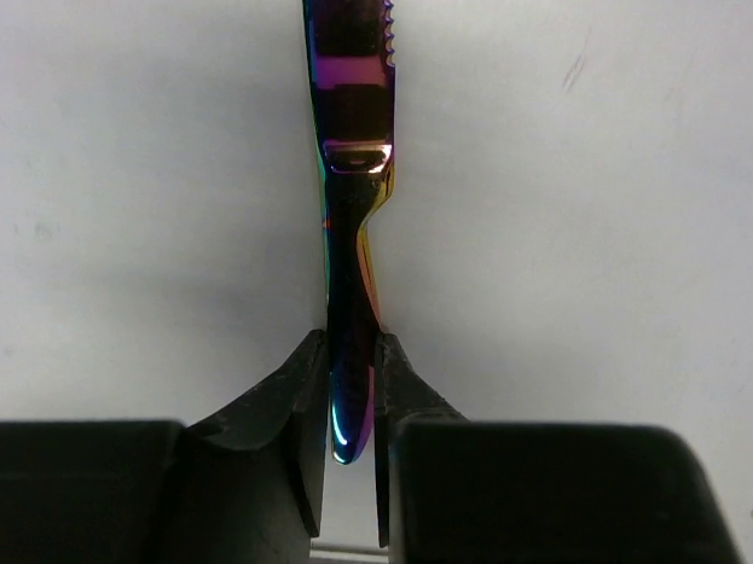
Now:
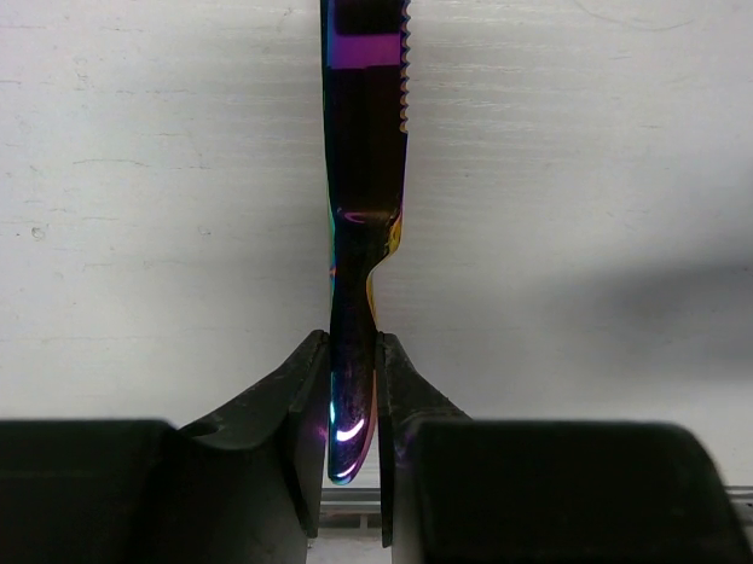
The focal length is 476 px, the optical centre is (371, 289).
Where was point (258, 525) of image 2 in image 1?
on the gripper
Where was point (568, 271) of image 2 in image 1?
[596, 362]
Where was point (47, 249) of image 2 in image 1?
[53, 246]
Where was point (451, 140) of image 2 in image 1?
[533, 224]
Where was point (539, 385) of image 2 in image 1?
hidden
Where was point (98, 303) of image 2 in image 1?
[96, 315]
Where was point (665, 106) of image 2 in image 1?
[726, 234]
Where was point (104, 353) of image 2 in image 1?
[85, 369]
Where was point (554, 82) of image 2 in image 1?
[642, 192]
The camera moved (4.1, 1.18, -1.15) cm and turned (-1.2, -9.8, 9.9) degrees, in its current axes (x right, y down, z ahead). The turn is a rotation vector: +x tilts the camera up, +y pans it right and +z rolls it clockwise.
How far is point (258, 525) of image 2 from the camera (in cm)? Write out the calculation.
Match in image 1: it moves with the camera, so can't triangulate
Depth by eye ≈ 5.9 cm
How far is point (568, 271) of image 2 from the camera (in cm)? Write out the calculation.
Match in image 1: (596, 362)
Lens distortion: small
With the camera's turn undone = (596, 362) rotated by (1.2, 9.8, -9.9) degrees = (714, 308)
Parallax in x = 714 − 568 = 146 px
Pixels from centre = 714 − 371 = 343 px
Depth = (focal length × move right − pixels from centre × move ahead) / parallax = (476 × 4.1 − 343 × (-1.15)) / 146 = (1951.6 − (-394.45)) / 146 = 2346.05 / 146 = 16.1 cm
